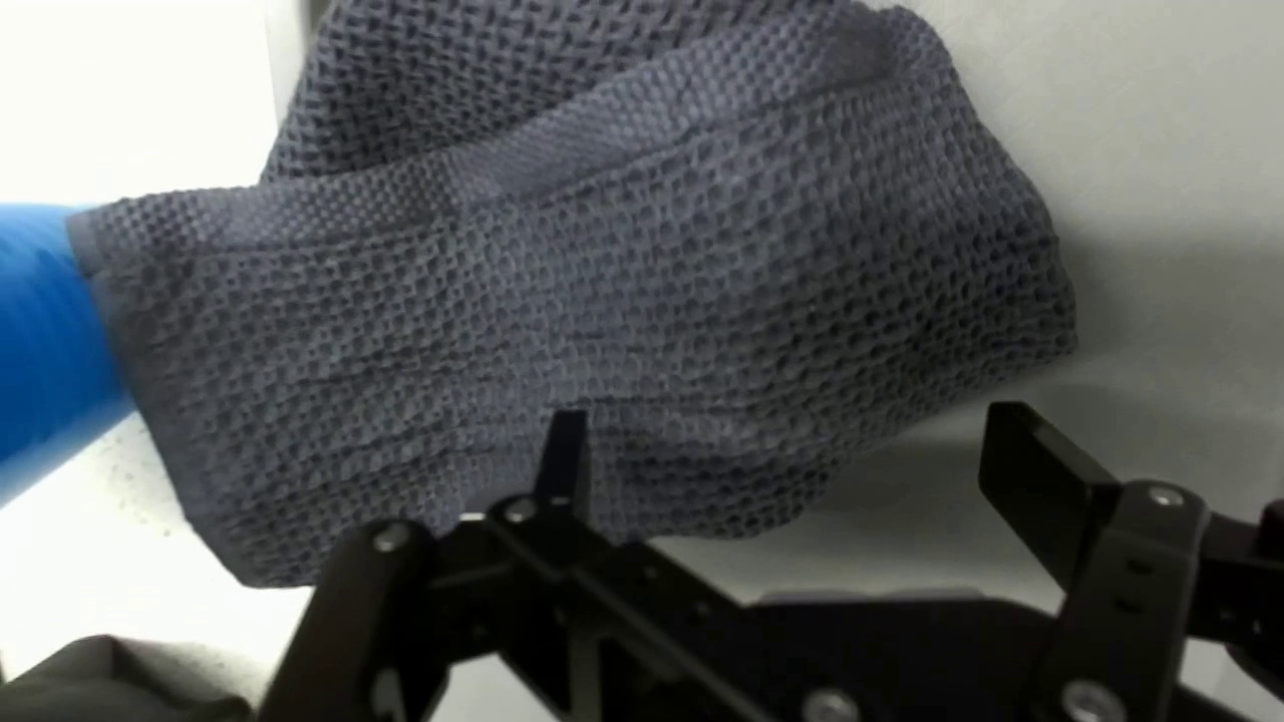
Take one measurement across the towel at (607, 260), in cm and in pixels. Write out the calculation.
Actual span ≈ 22.1 cm
Endpoints: (103, 317), (1047, 211)
Span in the image = sqrt((1047 - 103)^2 + (317 - 211)^2) = 950 px
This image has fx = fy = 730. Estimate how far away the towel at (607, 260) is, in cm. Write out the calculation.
Depth = focal length * actual span / span in the image = 730 * 22.1 / 950 = 17.0 cm
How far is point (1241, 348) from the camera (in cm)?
20.4
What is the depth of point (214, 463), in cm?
17.8
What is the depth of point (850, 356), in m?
0.154
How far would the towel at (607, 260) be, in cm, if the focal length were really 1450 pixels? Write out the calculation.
Depth = focal length * actual span / span in the image = 1450 * 22.1 / 950 = 33.7 cm
